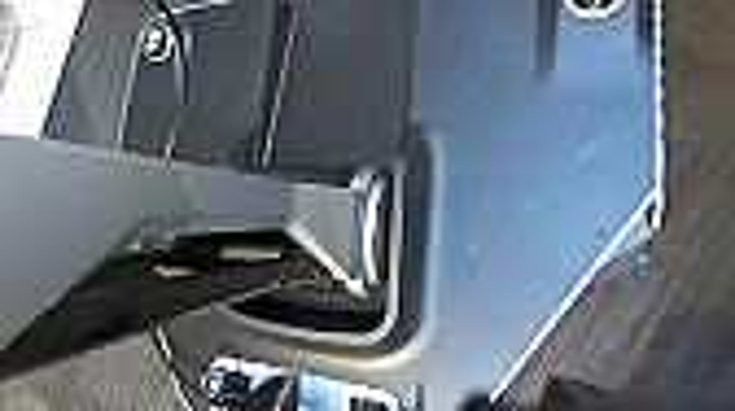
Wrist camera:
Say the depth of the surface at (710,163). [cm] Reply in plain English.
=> That's 56.7 cm.
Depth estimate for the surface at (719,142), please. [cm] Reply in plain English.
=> It's about 56.5 cm away.
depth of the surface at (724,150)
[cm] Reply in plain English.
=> Approximately 56.3 cm.
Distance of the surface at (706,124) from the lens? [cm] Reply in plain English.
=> Estimated at 57.1 cm.
